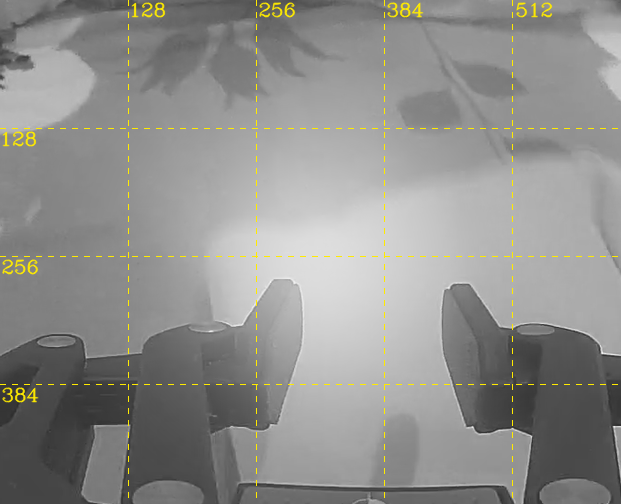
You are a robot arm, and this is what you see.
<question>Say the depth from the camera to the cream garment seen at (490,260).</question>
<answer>Looks like 9.4 inches.</answer>
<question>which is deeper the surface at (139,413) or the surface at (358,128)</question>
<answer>I think the surface at (358,128).</answer>
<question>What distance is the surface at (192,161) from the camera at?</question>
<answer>Close to 14.1 inches.</answer>
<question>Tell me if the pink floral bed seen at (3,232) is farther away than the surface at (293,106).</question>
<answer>No</answer>
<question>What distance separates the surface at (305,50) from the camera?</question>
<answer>Estimated at 18.1 inches.</answer>
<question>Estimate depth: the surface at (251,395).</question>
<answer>Looks like 4.2 inches.</answer>
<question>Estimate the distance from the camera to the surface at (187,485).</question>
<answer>2.7 inches.</answer>
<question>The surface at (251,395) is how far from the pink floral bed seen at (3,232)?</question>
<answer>9.1 inches or so.</answer>
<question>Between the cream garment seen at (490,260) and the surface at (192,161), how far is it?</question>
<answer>Estimated: 7.1 inches.</answer>
